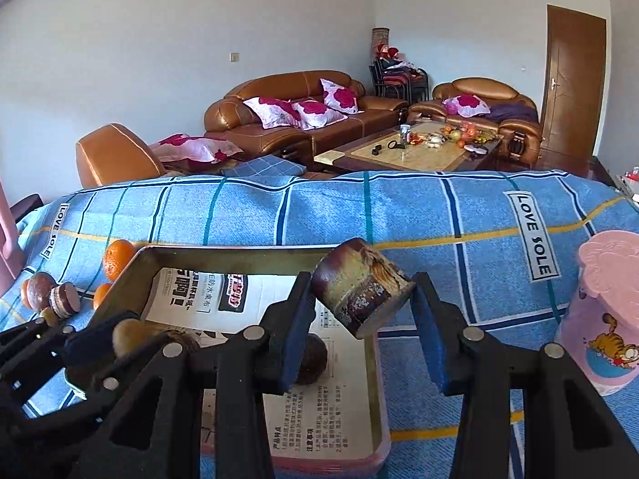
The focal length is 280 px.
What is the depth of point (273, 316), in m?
0.09
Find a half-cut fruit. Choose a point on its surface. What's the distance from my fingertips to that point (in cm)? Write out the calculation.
Where the fingertips would meet: at (363, 283), depth: about 12.9 cm
Half-cut fruit: at (360, 287), depth: about 10.1 cm
Ahead = object depth - fingertip depth = 10.1 - 12.9 = -2.8 cm
Right of the fingertips: about -0.1 cm
Down from the fingertips: about -0.6 cm
Straight-line distance = sqrt(ahead^2 + right^2 + down^2) = sqrt((-2.8)^2 + (-0.1)^2 + (-0.6)^2) = 2.9 cm
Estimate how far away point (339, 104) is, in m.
2.79
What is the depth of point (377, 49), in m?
3.64
